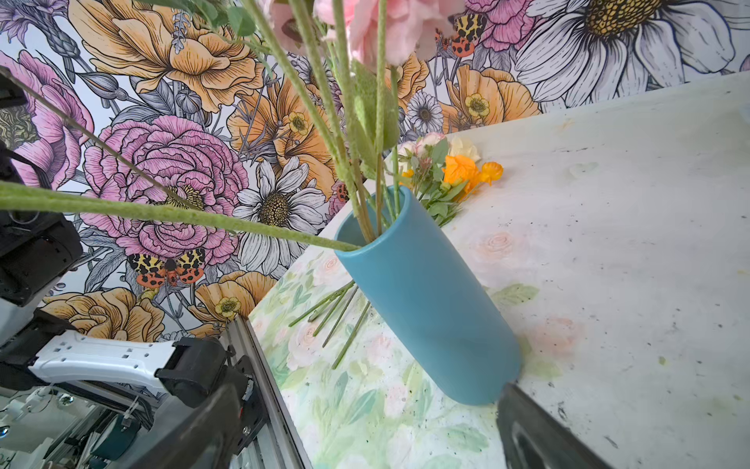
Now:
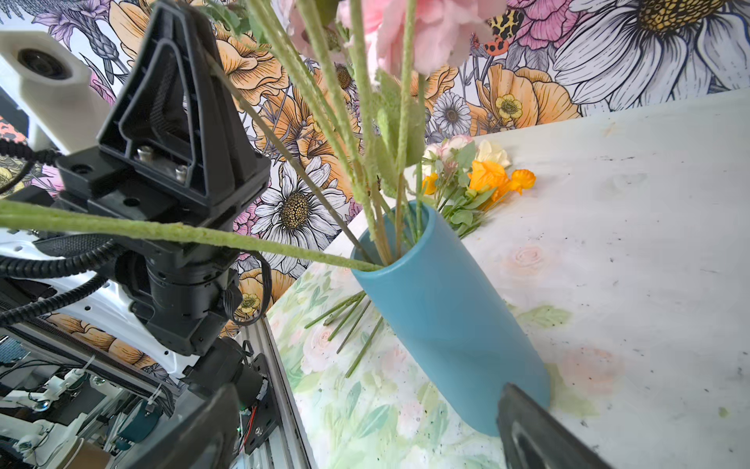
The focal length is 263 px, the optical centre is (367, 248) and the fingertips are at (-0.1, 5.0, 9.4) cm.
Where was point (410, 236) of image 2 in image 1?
[389, 218]
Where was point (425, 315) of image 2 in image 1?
[406, 290]
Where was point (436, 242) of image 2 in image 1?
[413, 220]
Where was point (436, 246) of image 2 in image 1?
[414, 224]
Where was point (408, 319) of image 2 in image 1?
[391, 297]
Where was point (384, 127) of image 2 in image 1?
[361, 112]
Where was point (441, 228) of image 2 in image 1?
[418, 207]
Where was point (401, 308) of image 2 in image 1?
[384, 286]
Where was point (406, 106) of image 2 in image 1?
[381, 91]
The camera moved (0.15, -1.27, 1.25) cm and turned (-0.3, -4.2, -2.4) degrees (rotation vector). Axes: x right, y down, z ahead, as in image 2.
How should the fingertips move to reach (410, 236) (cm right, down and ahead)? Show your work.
Match in image 1: (389, 218)
Lens distortion: small, but non-square pixels can throw off triangulation
Depth by eye ≈ 18.4 cm
Right of the camera = (x − centre x) × depth ÷ focal length = (410 − 367) × 18.4 ÷ 263 = 3.0 cm
Down from the camera = (y − centre y) × depth ÷ focal length = (236 − 248) × 18.4 ÷ 263 = -0.8 cm
Offset = (right, down, depth) − fingertips = (3.0, -0.8, 18.4) − (-0.1, 5.0, 9.4) = (3.1, -5.8, 9.0) cm
Between the fingers? no
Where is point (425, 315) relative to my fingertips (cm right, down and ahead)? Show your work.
Match in image 1: (406, 290)
Lens distortion: small
With the camera's turn undone = (406, 290) rotated by (0.3, 4.2, 2.4) degrees = (424, 291)
Shift in y = 291 − 315 = -24 px
Pixels from centre = 291 − 248 = 43 px
Depth = (focal length × move down − pixels from centre × move ahead) ÷ shift = (263 × (-1.27) − 43 × 1.25) ÷ (-24) = (-334.01 − 53.75) ÷ (-24) = -387.76 ÷ (-24) = 16.2 cm
Right of the camera ≈ 3.6 cm
Down from the camera ≈ 3.9 cm
Offset = (right, down, depth) − fingertips = (3.6, 3.9, 16.2) − (-0.1, 5.0, 9.4) = (3.7, -1.1, 6.8) cm
Between the fingers? no
